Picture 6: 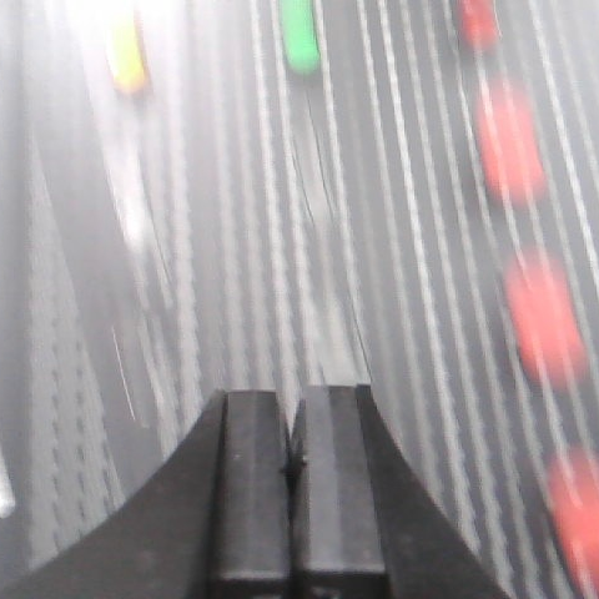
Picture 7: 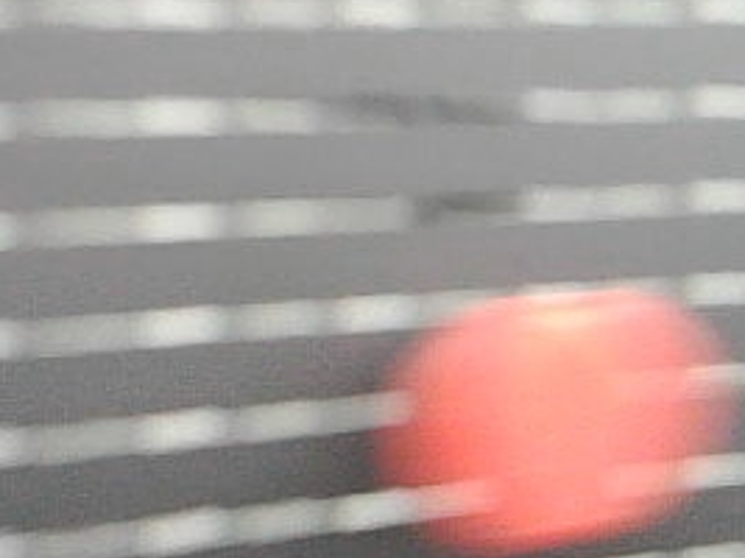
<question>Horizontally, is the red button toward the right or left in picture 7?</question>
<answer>right</answer>
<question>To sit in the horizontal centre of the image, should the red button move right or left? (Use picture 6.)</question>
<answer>left</answer>
